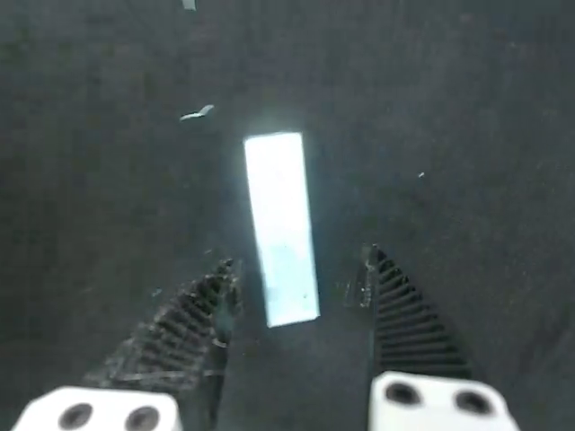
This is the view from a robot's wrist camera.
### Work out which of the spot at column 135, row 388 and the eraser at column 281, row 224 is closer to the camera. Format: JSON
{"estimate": "spot at column 135, row 388"}

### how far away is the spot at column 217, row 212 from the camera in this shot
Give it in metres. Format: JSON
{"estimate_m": 0.143}

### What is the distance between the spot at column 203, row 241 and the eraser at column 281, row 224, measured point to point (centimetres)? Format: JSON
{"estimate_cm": 2.8}

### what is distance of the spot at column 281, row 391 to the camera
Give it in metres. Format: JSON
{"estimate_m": 0.156}

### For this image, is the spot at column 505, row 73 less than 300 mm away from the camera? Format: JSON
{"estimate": true}

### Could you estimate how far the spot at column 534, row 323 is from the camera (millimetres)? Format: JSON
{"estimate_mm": 164}

